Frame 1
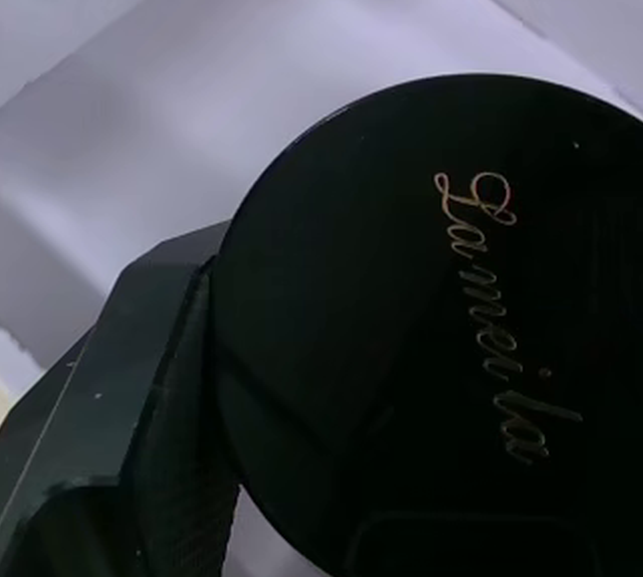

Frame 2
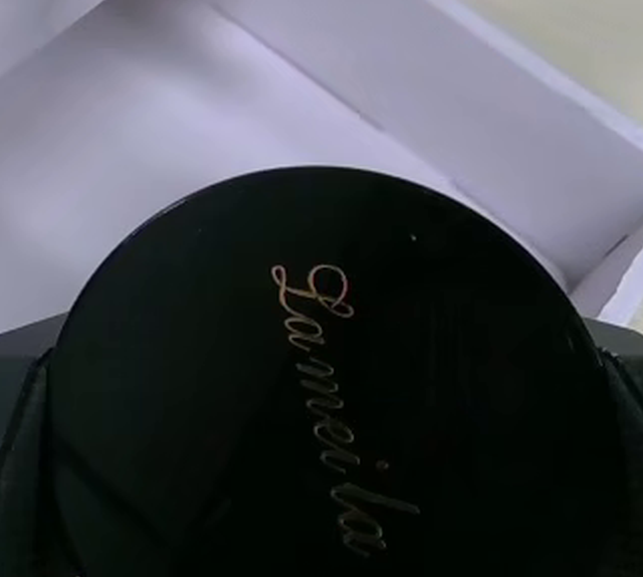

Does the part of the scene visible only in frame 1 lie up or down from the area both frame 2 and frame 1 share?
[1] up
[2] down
2
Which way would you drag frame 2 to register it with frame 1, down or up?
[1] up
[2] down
1
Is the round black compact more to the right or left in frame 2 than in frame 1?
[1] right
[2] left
2
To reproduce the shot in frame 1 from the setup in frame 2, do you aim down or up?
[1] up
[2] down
2
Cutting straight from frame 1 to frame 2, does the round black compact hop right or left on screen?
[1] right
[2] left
2
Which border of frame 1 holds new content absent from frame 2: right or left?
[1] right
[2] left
2
